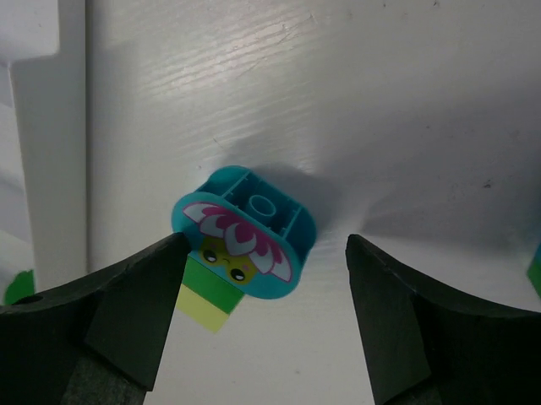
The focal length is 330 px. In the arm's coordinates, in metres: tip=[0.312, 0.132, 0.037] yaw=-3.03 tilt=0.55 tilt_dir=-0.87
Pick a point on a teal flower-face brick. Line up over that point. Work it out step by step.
Teal flower-face brick: at (244, 245)
Where the gripper would land: (265, 241)
Offset right in the image ≈ -0.005 m
Offset up in the image ≈ 0.003 m
Image right, in the arm's axes = (cos(yaw), sin(yaw)) = (cos(-3.03), sin(-3.03)) = (-0.994, -0.111)
Image up, in the arm's axes = (-sin(yaw), cos(yaw)) = (0.111, -0.994)
Move = offset right × image right + offset up × image up = -0.005 × (-0.994, -0.111) + 0.003 × (0.111, -0.994) = (0.005, -0.002) m
New position = tip + move = (0.312, 0.132) + (0.005, -0.002) = (0.317, 0.130) m
Length of the move = √(0.005² + (-0.002)²) = 0.005 m
Lined up to begin with (within 0.02 m)? 0.005 < 0.02, so yes
